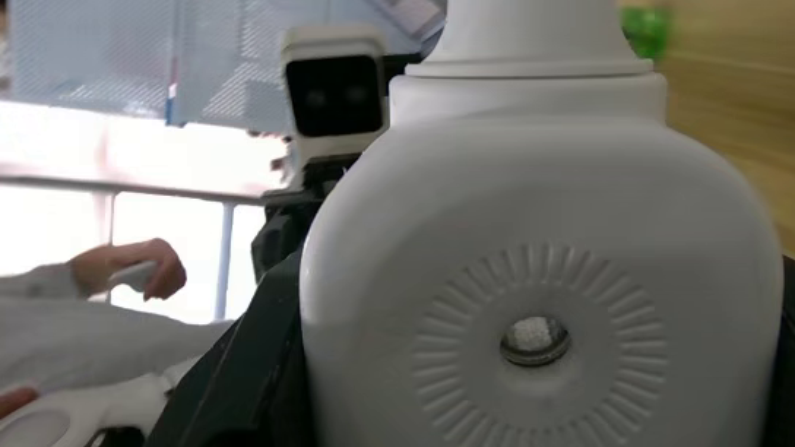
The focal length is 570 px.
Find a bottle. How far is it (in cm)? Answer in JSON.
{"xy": [541, 288], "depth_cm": 6.6}
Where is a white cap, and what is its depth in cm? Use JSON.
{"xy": [523, 21], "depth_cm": 6.8}
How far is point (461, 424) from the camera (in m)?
0.068
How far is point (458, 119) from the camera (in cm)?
6.8
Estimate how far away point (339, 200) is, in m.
0.066
